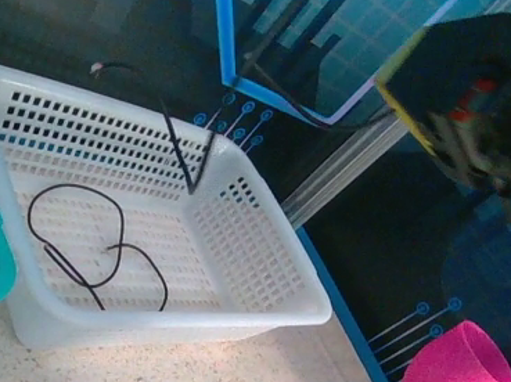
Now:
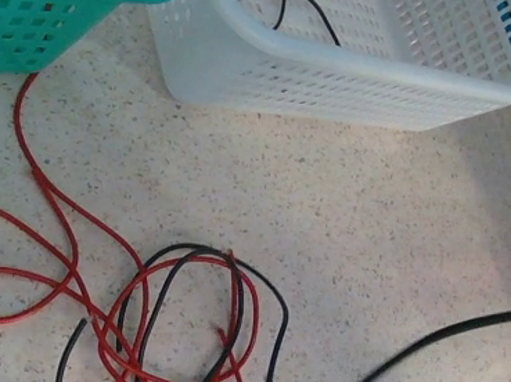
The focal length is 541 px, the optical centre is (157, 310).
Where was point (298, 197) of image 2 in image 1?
out of view
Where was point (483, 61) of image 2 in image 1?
[275, 287]
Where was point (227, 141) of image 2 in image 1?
[73, 373]
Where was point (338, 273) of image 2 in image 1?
out of view
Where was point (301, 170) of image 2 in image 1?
out of view
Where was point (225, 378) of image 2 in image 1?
out of view
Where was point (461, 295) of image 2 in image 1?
out of view
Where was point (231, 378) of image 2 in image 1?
out of view
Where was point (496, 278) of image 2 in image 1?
out of view
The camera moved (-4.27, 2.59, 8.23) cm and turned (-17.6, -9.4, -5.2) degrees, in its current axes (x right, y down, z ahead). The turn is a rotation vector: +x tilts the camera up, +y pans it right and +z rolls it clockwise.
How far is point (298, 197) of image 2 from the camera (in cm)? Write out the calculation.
Match in image 1: out of view, so can't triangulate
Depth ≈ 39.6 cm
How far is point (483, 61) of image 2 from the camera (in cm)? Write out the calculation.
Match in image 1: (275, 287)
Lens distortion: too large to triangulate
Depth ≈ 45.1 cm
